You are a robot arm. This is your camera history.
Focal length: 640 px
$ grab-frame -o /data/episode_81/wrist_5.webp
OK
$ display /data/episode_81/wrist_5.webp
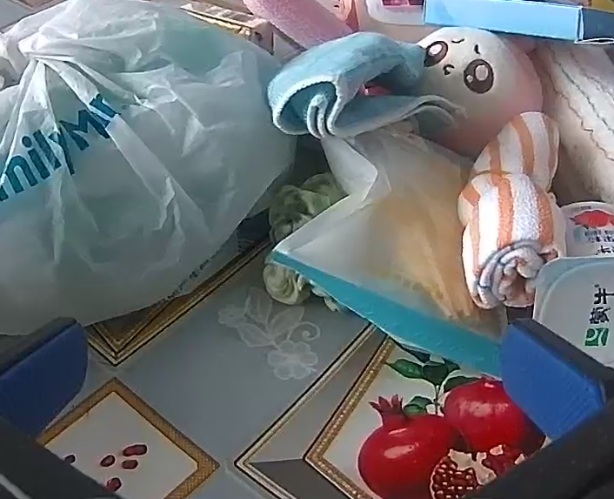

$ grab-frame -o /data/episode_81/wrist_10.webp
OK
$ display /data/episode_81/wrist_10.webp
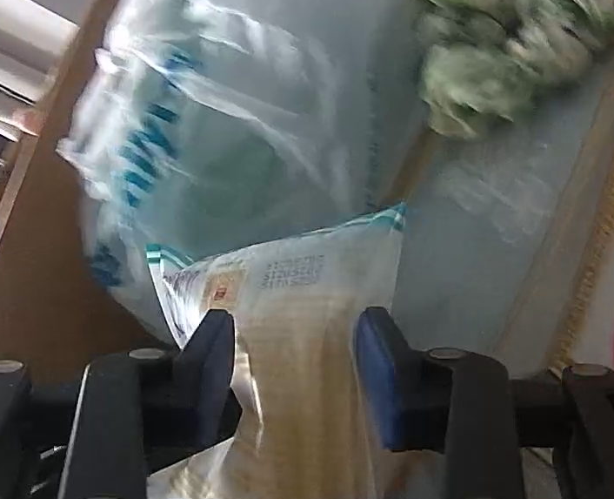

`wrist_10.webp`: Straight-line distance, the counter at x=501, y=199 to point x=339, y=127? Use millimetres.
61
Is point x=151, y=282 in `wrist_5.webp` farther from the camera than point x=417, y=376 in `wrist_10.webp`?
Yes
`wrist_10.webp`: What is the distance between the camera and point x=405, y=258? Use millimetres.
233
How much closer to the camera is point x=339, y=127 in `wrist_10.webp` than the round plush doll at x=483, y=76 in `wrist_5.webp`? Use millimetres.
144
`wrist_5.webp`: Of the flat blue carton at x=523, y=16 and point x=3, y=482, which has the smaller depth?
point x=3, y=482
